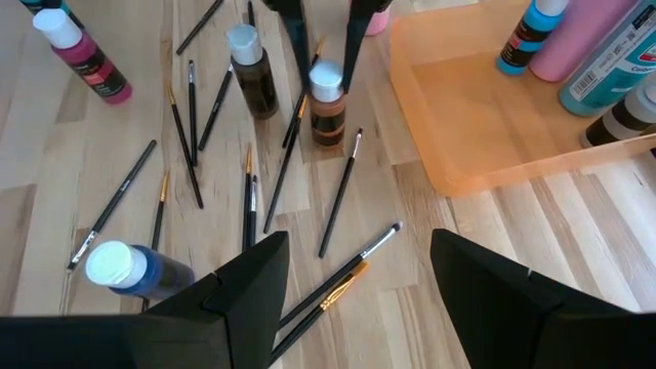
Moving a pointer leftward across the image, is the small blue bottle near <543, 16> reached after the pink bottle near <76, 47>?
no
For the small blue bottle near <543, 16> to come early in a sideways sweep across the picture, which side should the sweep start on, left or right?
right
